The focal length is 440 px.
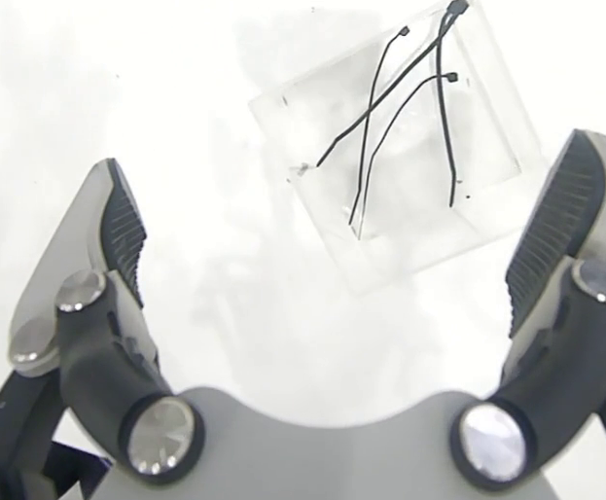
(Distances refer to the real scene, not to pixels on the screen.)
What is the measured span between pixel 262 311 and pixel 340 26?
15.4 cm

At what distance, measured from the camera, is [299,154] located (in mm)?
206

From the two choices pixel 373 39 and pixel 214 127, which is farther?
pixel 214 127

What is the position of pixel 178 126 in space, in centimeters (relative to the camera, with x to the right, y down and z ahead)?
(-6.1, -6.1, 20.9)

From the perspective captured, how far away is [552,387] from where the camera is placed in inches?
2.71

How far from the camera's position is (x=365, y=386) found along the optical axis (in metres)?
0.262

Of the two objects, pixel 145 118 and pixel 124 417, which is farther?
pixel 145 118

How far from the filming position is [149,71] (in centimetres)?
19.8

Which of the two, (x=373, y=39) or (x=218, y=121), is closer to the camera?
(x=373, y=39)

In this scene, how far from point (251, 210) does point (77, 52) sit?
115mm

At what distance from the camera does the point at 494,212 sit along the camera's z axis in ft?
0.673

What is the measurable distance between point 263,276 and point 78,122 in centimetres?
12.3

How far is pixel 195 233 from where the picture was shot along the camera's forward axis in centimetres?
23.5

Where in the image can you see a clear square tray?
(422, 241)

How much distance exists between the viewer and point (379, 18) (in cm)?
17.1

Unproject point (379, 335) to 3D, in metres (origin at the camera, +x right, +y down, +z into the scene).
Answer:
(0.041, 0.041, 0.246)

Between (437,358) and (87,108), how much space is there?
8.71 inches

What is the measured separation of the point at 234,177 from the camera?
217 millimetres
